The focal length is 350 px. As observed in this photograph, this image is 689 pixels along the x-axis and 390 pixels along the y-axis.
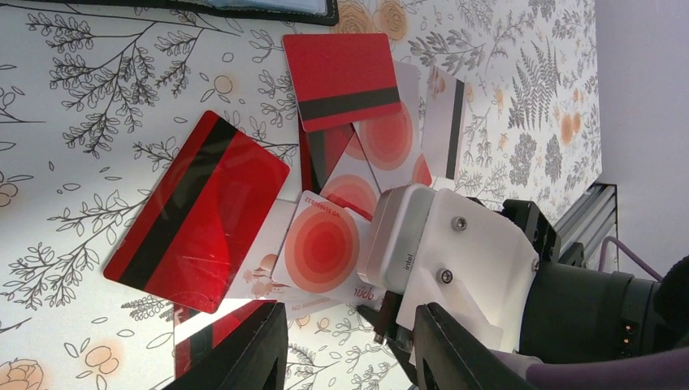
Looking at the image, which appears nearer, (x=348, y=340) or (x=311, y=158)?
(x=311, y=158)

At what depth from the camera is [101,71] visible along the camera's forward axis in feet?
0.46

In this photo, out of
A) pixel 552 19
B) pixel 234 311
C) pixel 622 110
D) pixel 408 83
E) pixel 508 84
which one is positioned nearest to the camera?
pixel 234 311

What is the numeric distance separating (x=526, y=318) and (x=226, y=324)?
14.3 cm

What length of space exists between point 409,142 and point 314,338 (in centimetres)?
15.2

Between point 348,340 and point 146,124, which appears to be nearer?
point 146,124

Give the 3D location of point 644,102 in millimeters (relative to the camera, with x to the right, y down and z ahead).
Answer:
(469, -143, 547)

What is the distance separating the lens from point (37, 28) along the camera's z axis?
12.7 centimetres

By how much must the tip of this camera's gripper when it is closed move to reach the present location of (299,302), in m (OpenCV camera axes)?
(-0.029, 0.030, 0.112)

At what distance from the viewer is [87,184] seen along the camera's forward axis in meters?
0.14

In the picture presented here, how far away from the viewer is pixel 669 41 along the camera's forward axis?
50.5 cm

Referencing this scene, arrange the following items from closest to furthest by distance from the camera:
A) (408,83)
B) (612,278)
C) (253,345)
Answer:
(253,345) → (612,278) → (408,83)

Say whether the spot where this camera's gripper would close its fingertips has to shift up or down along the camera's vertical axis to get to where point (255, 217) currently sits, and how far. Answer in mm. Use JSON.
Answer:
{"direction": "up", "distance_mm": 22}

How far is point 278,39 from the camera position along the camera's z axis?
0.19 metres

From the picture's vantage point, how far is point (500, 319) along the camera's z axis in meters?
0.14

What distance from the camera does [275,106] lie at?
191 millimetres

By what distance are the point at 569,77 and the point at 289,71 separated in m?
0.44

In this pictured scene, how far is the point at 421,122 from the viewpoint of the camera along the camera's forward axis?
271 mm

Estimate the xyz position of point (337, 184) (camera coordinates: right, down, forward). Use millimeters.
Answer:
(-5, -6, 220)

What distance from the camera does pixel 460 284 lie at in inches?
5.05

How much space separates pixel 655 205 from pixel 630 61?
9.81 inches

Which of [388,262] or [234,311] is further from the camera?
[234,311]

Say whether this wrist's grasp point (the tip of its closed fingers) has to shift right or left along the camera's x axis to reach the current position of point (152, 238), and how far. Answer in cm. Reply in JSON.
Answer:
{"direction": "left", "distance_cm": 8.7}

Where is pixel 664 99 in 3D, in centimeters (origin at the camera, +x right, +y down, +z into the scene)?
(48.4, -14.4, 53.0)

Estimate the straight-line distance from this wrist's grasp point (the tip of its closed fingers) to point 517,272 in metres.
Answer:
0.09

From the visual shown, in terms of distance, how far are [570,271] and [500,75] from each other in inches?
9.80

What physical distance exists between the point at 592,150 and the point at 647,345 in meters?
0.52
